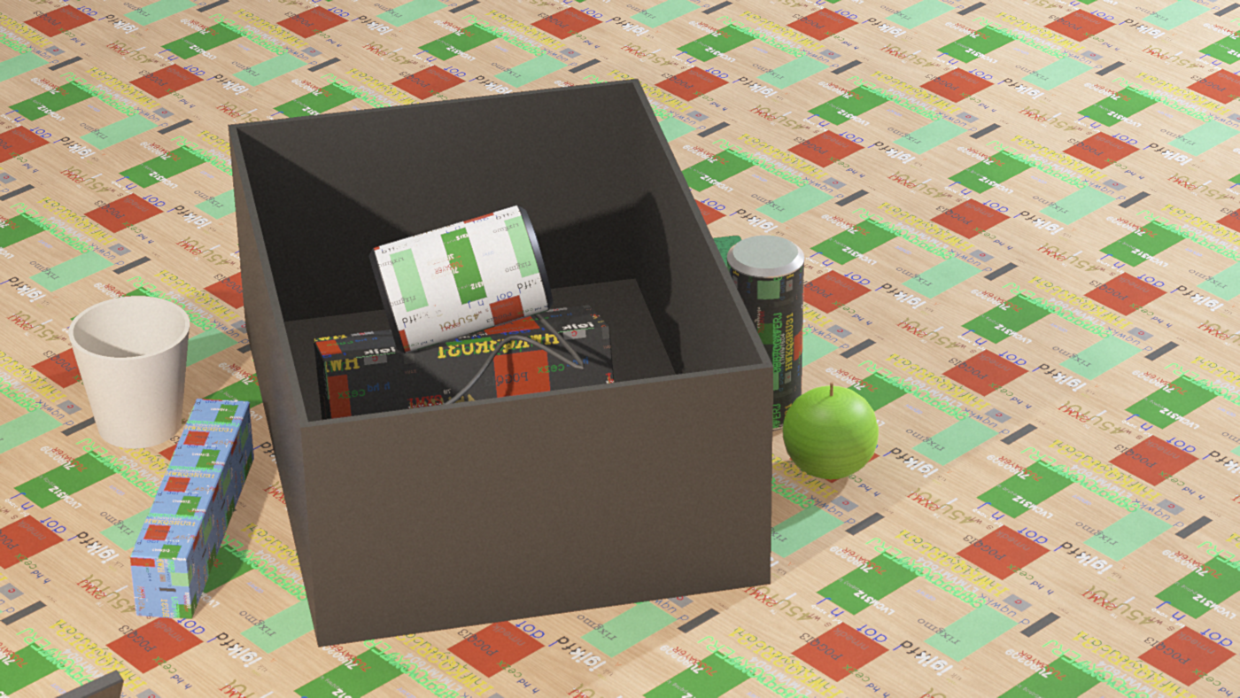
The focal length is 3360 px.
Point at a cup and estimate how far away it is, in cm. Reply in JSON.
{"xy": [133, 368], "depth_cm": 230.7}
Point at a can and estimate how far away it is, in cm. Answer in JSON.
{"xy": [461, 279], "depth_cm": 223.1}
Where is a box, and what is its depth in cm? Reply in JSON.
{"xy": [192, 509], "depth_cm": 220.7}
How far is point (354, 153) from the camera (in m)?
2.427
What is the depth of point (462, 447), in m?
2.101
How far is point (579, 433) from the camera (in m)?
2.114
